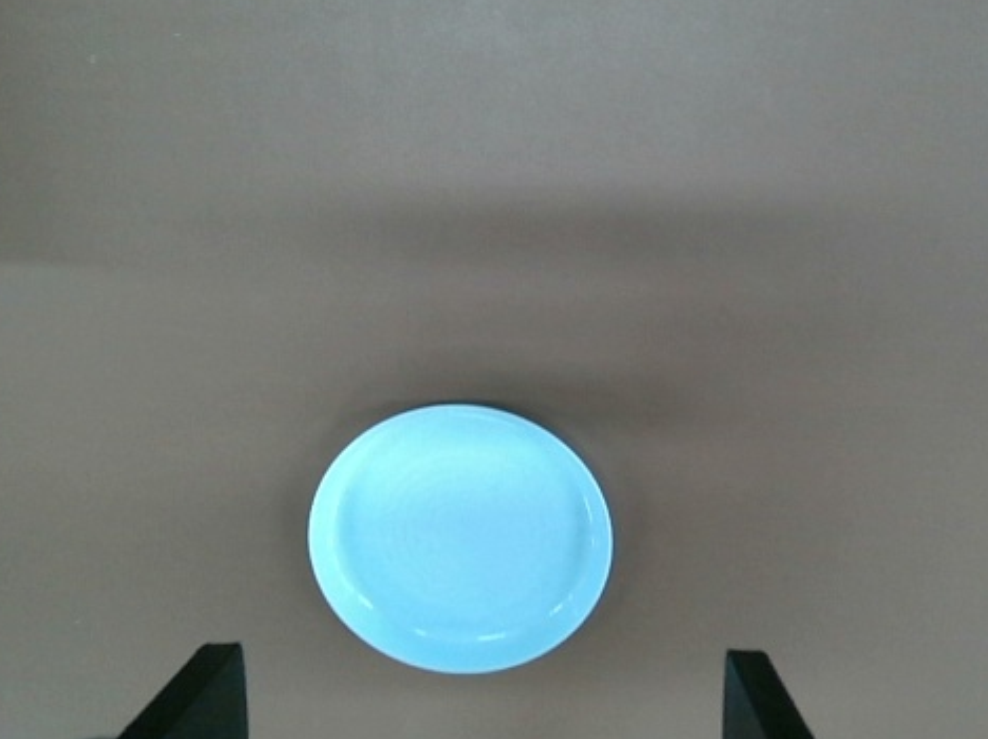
1. Can you see a pale blue plate?
yes
